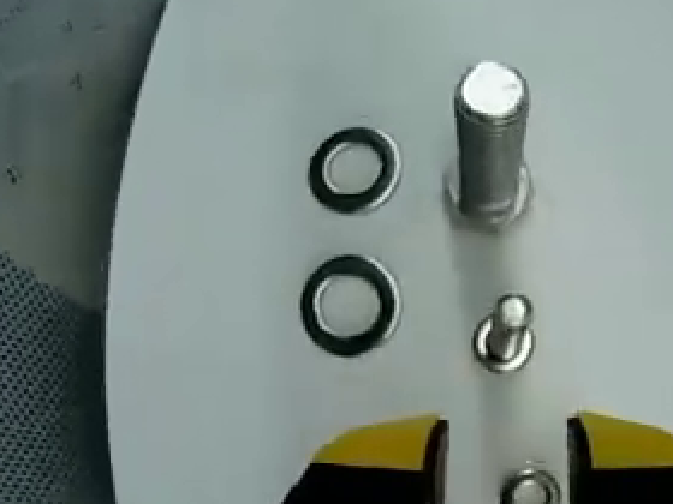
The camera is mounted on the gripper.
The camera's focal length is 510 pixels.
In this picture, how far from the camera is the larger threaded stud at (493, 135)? 12.0 cm.
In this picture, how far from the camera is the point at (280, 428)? 17.1 cm.
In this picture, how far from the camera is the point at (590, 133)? 17.3 cm.
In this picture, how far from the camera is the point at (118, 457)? 18.4 cm.
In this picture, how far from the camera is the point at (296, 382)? 17.4 cm.
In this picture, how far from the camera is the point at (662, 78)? 17.1 cm.
